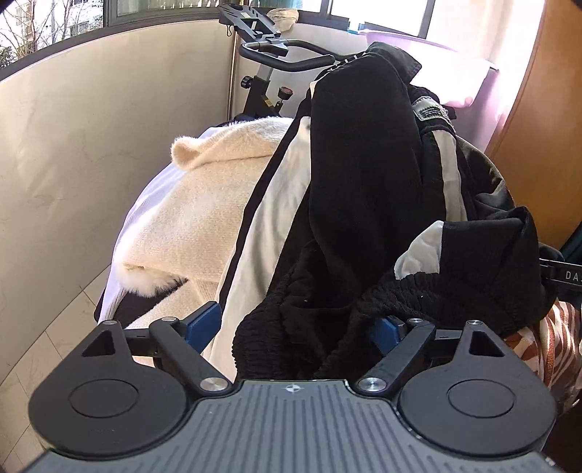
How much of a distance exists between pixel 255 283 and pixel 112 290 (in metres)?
0.235

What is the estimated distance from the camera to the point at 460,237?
15.4 centimetres

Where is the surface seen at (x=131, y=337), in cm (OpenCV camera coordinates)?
(-5.9, 3.4, 8.1)

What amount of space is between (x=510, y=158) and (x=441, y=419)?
1.920 feet

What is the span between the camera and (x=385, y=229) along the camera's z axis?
20.3 cm

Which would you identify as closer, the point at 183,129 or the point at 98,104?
the point at 98,104

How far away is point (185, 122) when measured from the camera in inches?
42.76

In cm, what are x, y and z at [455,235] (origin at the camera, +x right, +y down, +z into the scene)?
(10.5, -0.5, 15.5)

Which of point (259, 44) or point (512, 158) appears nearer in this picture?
point (512, 158)

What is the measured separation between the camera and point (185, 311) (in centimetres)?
26.8

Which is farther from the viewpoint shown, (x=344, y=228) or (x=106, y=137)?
(x=106, y=137)

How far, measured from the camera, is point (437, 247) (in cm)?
16.0

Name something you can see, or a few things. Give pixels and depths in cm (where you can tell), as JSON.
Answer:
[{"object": "black garment", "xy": [364, 164], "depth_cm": 20.0}, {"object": "black ribbed knit hem", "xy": [262, 337]}, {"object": "cream fluffy garment", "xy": [204, 204], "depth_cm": 26.4}, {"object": "exercise bike", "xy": [276, 55]}]

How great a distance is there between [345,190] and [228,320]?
14.6cm

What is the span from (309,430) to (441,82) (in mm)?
765

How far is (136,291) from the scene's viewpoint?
0.285 meters

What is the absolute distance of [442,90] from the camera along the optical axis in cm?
55.5

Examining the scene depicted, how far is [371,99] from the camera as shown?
0.628 ft
